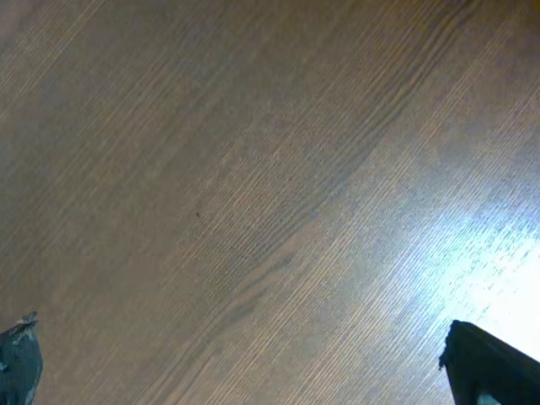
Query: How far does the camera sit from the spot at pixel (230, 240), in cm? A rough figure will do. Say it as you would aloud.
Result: Thirty-four centimetres
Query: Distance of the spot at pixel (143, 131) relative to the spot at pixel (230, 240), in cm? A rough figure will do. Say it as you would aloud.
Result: Twelve centimetres
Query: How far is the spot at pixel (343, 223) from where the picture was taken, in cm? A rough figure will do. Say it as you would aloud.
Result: Thirty-five centimetres
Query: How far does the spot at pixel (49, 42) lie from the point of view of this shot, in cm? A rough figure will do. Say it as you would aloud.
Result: Thirty-five centimetres
